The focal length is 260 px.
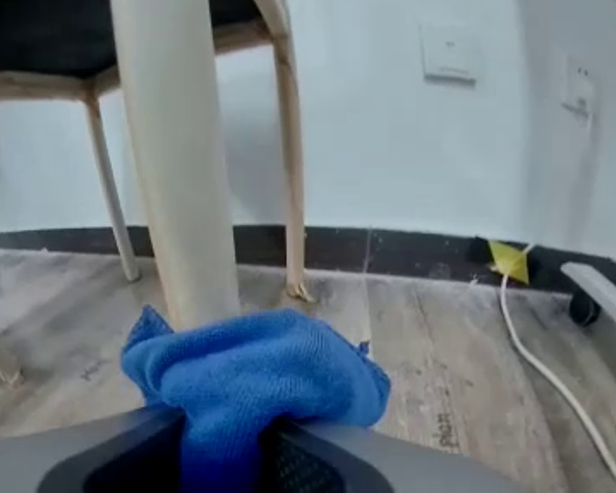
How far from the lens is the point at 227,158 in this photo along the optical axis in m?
0.466

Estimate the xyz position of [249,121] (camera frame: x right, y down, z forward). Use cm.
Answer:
(-9.2, -22.5, 43.9)

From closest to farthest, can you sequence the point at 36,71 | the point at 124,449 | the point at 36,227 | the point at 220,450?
the point at 124,449 < the point at 220,450 < the point at 36,71 < the point at 36,227

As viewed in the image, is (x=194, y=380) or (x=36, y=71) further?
(x=36, y=71)

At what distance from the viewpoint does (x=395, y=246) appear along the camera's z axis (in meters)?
0.480

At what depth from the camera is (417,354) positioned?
1.021 feet

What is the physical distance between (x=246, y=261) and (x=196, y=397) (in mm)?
459

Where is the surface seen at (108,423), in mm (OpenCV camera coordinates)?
(-59, 56, 53)

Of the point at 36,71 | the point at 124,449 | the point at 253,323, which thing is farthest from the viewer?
the point at 36,71

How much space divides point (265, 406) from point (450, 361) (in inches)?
12.02

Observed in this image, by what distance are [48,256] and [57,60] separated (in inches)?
27.77

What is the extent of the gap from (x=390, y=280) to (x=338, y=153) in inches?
9.35

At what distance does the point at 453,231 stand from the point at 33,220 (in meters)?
1.194

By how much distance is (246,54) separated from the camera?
39.8 cm

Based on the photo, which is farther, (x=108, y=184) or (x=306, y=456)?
(x=108, y=184)

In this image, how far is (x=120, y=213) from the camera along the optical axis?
413 mm

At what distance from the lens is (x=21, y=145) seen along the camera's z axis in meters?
0.490

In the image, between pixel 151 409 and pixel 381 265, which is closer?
pixel 151 409

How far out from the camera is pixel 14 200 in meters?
0.560

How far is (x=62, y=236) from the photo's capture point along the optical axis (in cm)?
57.7

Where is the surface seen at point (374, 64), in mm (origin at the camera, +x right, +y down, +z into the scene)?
(120, -286, 392)

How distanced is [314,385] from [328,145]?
16.58 inches

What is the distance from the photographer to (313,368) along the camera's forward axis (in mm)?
86
